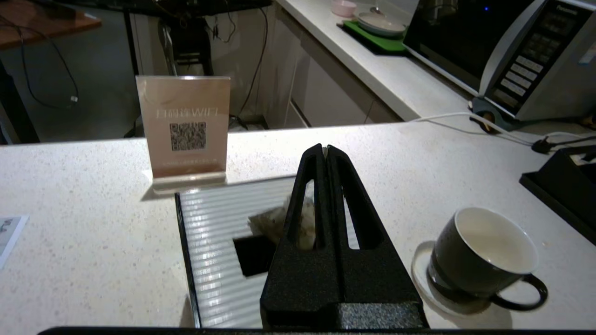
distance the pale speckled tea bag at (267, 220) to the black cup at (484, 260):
24 cm
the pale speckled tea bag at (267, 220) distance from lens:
21 cm
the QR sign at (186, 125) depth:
38 cm
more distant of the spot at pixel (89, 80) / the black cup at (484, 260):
The spot at pixel (89, 80)
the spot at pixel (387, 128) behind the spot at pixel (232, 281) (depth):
48 cm
